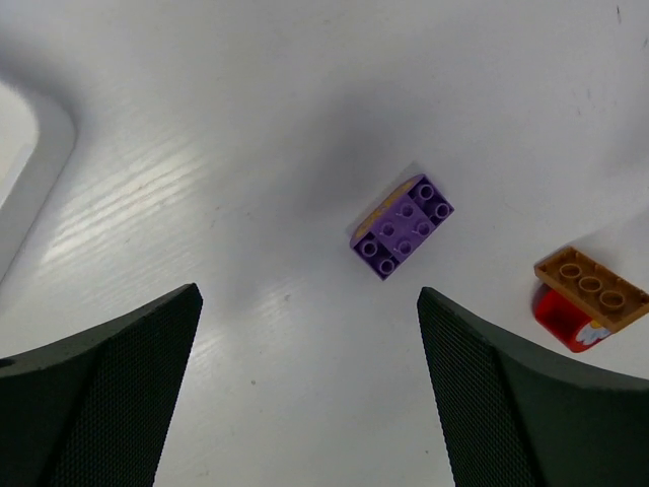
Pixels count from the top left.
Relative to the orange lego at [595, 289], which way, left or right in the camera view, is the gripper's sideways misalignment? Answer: left
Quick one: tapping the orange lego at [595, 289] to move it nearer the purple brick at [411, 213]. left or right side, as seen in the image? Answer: right
